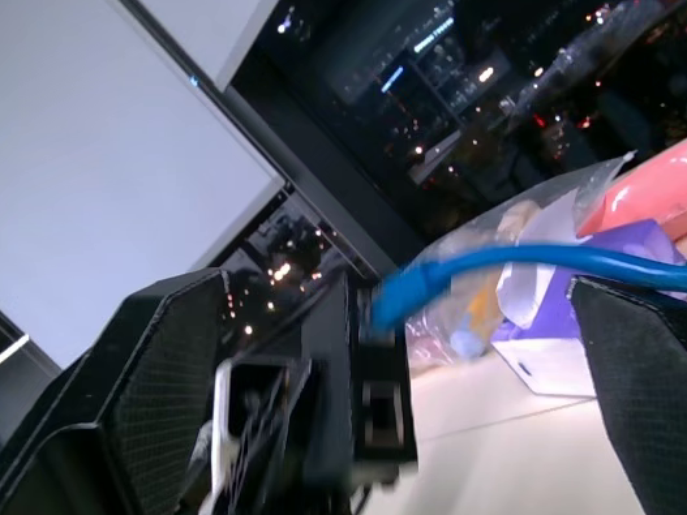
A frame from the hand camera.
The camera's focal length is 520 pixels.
**Question:** How far is the spot at pixel (644,436) from me, looking through this camera?
**Answer:** 0.077 m

**Question:** What's the depth of the spot at pixel (445,360) in this frame?
**Answer:** 0.578 m

**Question:** what is distance of the spot at pixel (107,361) to the camera
**Answer:** 0.065 m

**Question:** Straight-line distance, the spot at pixel (644,436) to the spot at pixel (107,361)?
**Answer:** 0.079 m

**Question:** Which sits further from the lens, the spot at pixel (681,377) or the spot at pixel (479,363)?
**Answer:** The spot at pixel (479,363)

**Question:** Measured from the camera, is the spot at pixel (496,211) farther than the spot at pixel (682,438)? Answer yes or no.
**Answer:** Yes

**Question:** How far do you reckon the spot at pixel (682,438) is from the spot at pixel (681,377)?
**Answer:** 0.008 m

